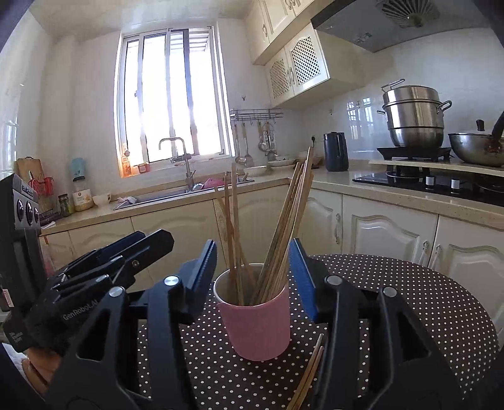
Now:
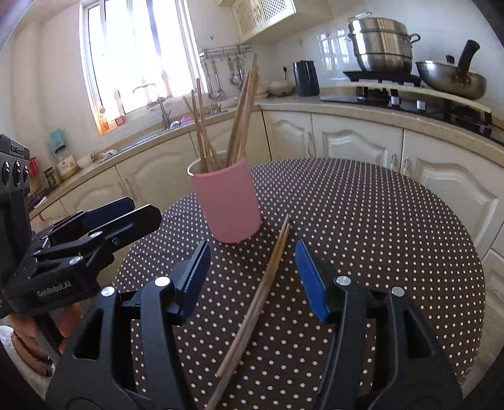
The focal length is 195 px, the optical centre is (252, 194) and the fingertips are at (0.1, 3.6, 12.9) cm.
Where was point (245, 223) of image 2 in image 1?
[273, 343]
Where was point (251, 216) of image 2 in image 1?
[281, 336]
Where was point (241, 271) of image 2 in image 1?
[264, 395]
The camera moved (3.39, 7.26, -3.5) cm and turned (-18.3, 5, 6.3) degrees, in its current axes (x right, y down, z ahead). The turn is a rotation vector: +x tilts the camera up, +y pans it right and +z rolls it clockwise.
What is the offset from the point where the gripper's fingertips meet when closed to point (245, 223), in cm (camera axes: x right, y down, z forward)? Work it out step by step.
Same point in image 1: (273, 343)
Lens distortion: too large to triangulate
Depth: about 25.7 cm
Right of the camera = (x - centre x) * depth / focal length = (245 - 252) * 25.7 / 195 = -0.9 cm
Down from the camera = (y - centre y) * depth / focal length = (223 - 194) * 25.7 / 195 = 3.8 cm
Offset = (right, down, depth) - fingertips = (-0.9, 3.8, 25.7) - (0.1, 3.6, 12.9) = (-1.0, 0.2, 12.8) cm
Would the fingertips close on that exact spot? no
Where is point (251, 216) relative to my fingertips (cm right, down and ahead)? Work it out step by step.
Same point in image 1: (281, 336)
Lens distortion: too large to triangulate
Depth: about 25.9 cm
Right of the camera = (x - centre x) * depth / focal length = (251 - 252) * 25.9 / 195 = -0.1 cm
Down from the camera = (y - centre y) * depth / focal length = (216 - 194) * 25.9 / 195 = 2.9 cm
Offset = (right, down, depth) - fingertips = (-0.1, 2.9, 25.9) - (0.1, 3.6, 12.9) = (-0.2, -0.7, 13.0) cm
Would the fingertips close on that exact spot? no
